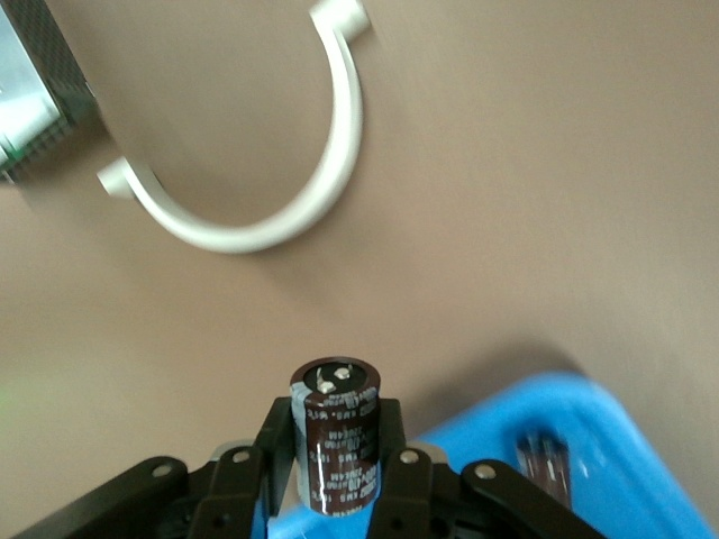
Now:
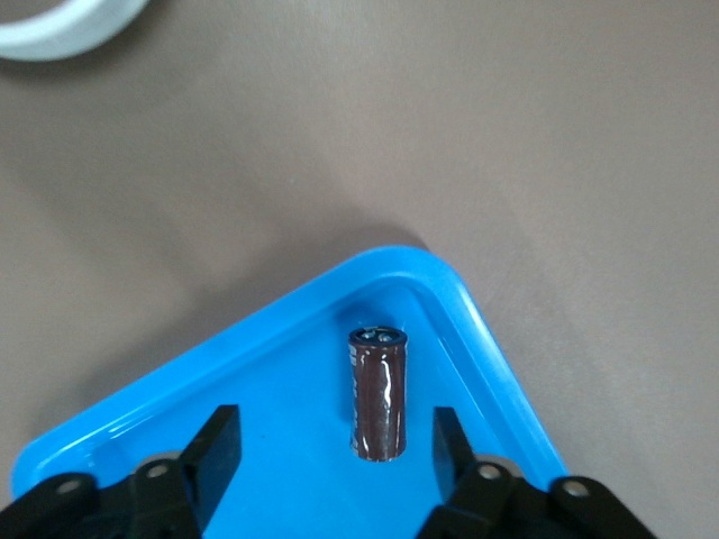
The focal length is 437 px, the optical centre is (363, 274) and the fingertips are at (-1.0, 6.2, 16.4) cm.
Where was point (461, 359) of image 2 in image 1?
[628, 474]
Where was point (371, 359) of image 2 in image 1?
[538, 463]
